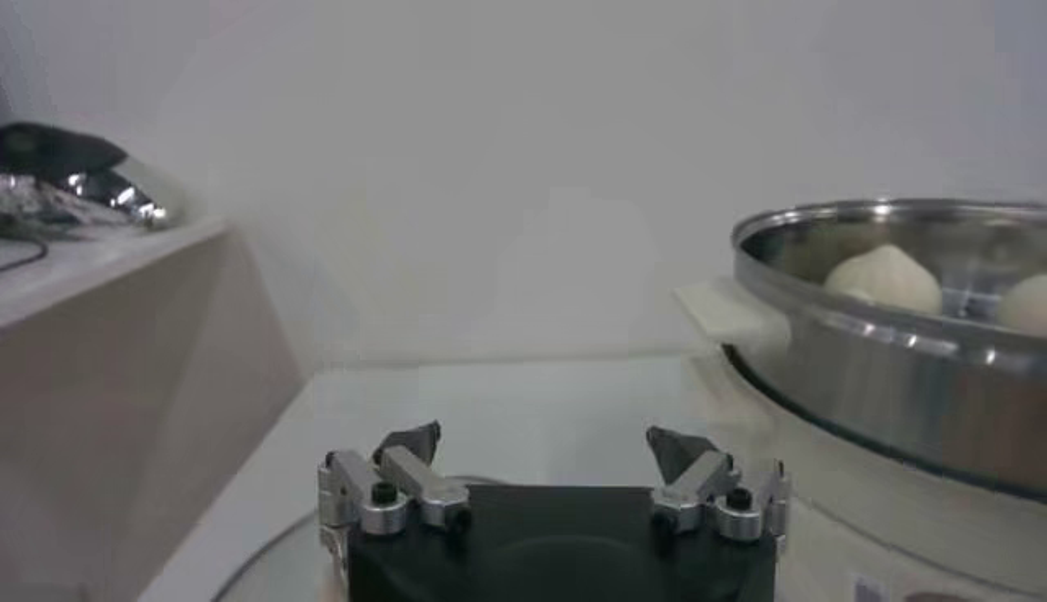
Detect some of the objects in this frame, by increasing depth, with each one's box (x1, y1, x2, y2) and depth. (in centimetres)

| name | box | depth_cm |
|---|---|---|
| silver metal steamer pot | [728, 200, 1047, 502] | 22.5 |
| white electric cooker base | [692, 353, 1047, 600] | 26.9 |
| white steamed bun | [825, 245, 942, 314] | 37.7 |
| black and silver object | [0, 123, 175, 239] | 53.8 |

